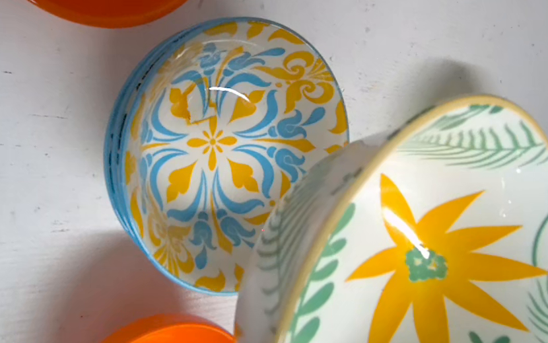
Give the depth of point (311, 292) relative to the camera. 149 mm
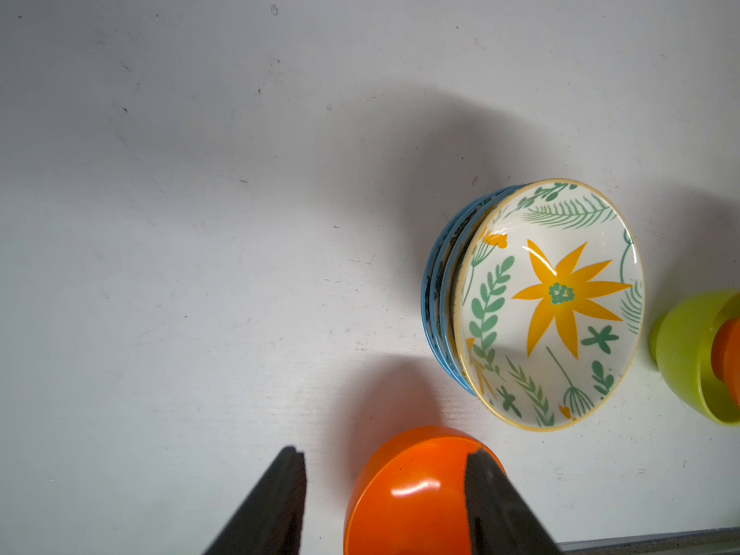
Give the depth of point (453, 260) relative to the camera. 163 mm
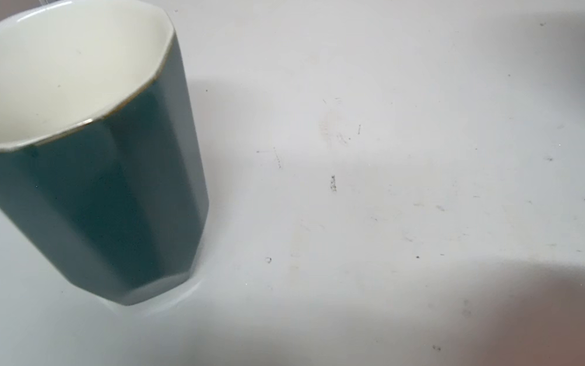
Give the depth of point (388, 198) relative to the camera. 227 mm
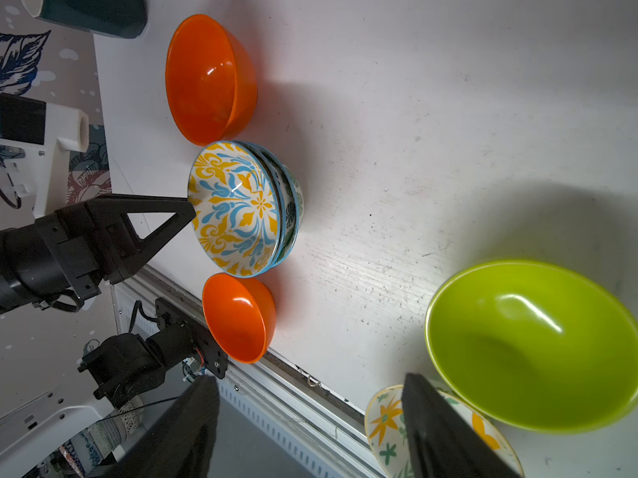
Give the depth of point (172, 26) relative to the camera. 337 mm
